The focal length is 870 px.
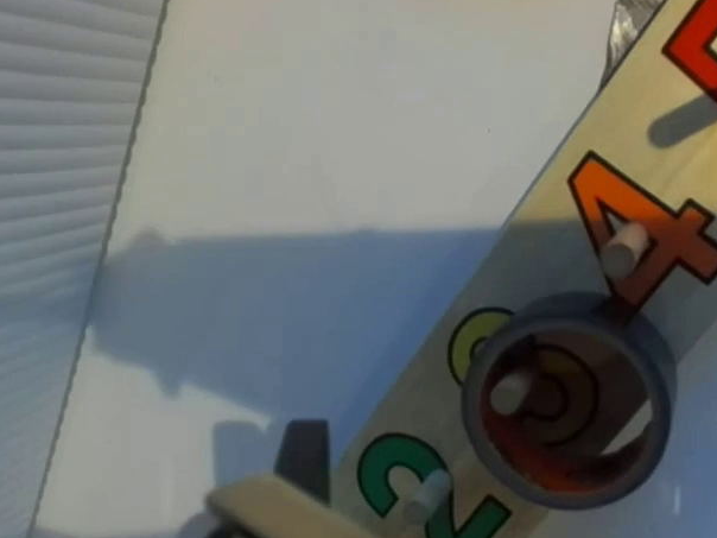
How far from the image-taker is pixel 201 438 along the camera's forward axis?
27.2 centimetres

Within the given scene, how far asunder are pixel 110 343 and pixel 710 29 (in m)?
0.196

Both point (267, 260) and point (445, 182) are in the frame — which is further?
point (267, 260)

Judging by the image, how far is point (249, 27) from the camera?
24.8 centimetres

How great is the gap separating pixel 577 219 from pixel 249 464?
12.7 cm

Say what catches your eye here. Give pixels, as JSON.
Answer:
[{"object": "ring", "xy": [554, 474]}]

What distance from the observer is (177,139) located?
26.2cm

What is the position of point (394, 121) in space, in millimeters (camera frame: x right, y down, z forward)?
(10, -39, 236)

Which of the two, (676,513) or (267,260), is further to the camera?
(267,260)

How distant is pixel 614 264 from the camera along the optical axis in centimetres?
20.3

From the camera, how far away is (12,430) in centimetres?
26.6

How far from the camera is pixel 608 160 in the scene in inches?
7.99

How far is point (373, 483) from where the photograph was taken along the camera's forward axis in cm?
23.9

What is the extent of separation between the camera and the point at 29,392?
10.48 inches

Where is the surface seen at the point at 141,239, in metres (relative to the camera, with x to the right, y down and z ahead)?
(-0.066, -0.009, 0.271)

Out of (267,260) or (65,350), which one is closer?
(267,260)

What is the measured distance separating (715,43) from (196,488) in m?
0.195

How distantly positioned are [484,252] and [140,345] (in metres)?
0.116
